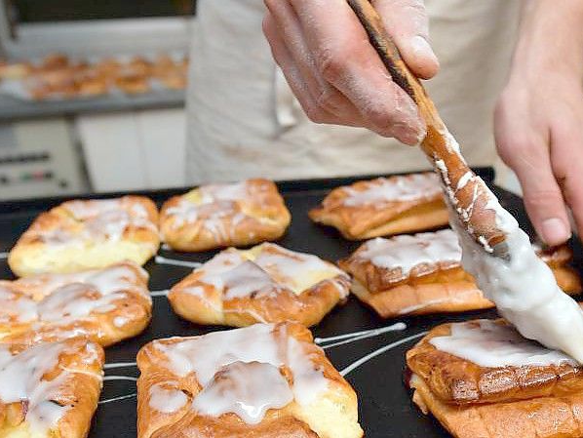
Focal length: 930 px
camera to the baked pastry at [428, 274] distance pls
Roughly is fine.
48 cm.

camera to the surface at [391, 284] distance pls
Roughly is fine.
47 cm.

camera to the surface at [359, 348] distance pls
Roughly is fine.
45 cm.

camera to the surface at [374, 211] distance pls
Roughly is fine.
54 cm.

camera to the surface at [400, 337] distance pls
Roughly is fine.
45 cm.

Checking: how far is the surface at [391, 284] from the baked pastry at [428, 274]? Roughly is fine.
2 cm.

